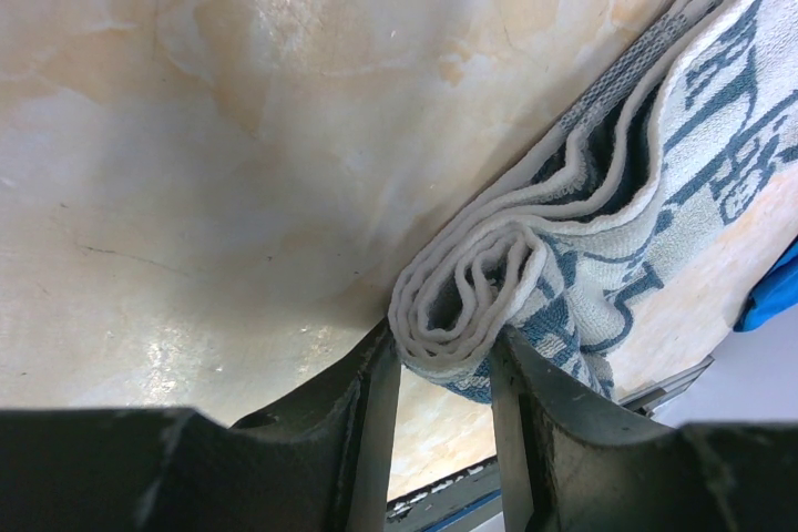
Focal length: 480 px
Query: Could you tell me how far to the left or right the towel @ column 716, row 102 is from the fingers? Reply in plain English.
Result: About 85 mm to the right.
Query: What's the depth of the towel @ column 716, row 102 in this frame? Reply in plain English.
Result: Approximately 147 mm.
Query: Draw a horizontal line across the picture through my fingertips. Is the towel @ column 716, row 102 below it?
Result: No.
